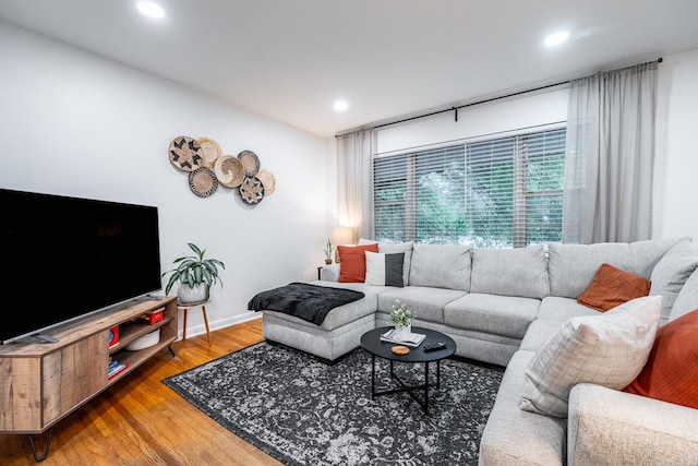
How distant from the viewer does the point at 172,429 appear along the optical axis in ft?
5.73

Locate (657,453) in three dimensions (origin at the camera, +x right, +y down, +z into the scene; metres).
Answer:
(0.70, 0.50, 0.71)

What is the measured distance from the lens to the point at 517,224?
348 cm

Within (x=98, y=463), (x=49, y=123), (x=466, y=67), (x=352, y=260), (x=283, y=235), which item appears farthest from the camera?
(x=283, y=235)

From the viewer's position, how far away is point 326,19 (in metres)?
2.17

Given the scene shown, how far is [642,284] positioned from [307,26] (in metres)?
3.02

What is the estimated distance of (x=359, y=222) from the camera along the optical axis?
4.61m

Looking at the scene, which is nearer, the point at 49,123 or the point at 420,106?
the point at 49,123

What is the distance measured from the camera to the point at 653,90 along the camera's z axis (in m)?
2.75

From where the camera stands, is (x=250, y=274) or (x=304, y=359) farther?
(x=250, y=274)

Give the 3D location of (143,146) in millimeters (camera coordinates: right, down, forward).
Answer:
(-1902, -797, 2869)

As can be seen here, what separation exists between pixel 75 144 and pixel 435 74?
318 centimetres

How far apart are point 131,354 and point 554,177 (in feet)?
13.8

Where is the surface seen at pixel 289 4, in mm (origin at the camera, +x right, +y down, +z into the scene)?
(-388, -1489, 2025)

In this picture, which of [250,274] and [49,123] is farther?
[250,274]

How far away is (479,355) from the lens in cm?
248

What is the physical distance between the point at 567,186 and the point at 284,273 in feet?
11.3

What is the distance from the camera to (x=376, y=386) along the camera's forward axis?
214 cm

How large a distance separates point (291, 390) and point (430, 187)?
3.01 meters

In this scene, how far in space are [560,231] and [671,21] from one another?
184 cm

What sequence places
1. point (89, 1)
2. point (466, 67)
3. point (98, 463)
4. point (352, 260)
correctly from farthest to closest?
point (352, 260) > point (466, 67) > point (89, 1) > point (98, 463)

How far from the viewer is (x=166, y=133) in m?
3.03

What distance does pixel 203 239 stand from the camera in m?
3.33
